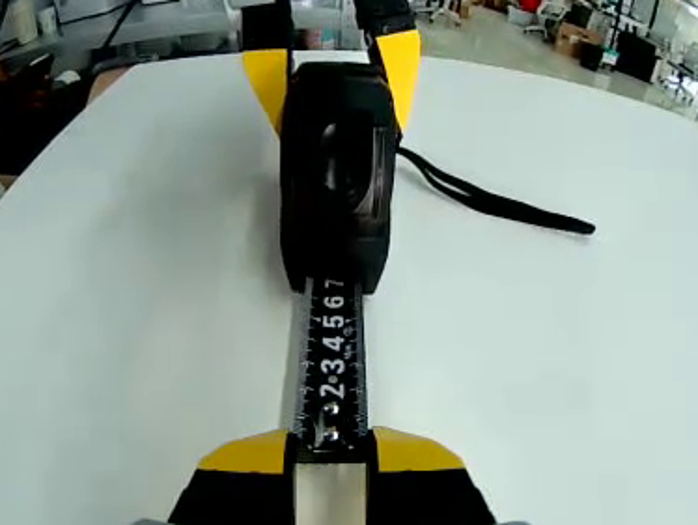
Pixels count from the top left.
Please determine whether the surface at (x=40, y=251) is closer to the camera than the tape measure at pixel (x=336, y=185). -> No
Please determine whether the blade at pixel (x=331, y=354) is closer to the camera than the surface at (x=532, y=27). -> Yes
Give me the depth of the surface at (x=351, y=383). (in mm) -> The surface at (x=351, y=383) sits about 132 mm away.
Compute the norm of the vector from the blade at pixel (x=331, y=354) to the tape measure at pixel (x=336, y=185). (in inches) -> About 2.4 in apart.
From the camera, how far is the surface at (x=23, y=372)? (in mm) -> About 131 mm from the camera.
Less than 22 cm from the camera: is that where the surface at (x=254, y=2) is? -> Yes
